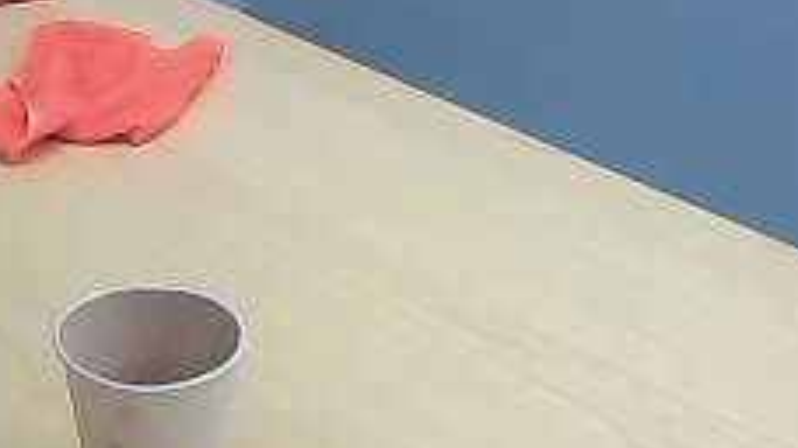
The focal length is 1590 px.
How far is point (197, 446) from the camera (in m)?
0.624
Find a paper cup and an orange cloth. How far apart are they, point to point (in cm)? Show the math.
Paper cup: at (145, 351), depth ~ 66.4 cm
Orange cloth: at (92, 78), depth ~ 99.3 cm
Offset across the image ~ 19.9 cm
Depth offset = 99.3 - 66.4 = 32.9 cm
Distance = sqrt(offset across the image**2 + depth offset**2) = sqrt(19.9**2 + 32.9**2) = 38.5 cm
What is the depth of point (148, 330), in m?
0.659
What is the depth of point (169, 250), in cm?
86.9
